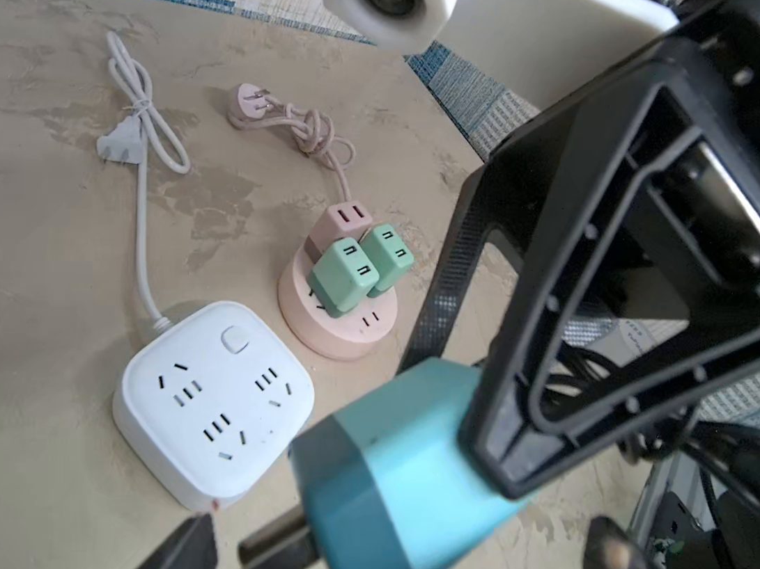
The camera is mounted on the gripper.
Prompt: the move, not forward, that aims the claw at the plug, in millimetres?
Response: 0 millimeters left and 10 millimeters up to line up with the plug.

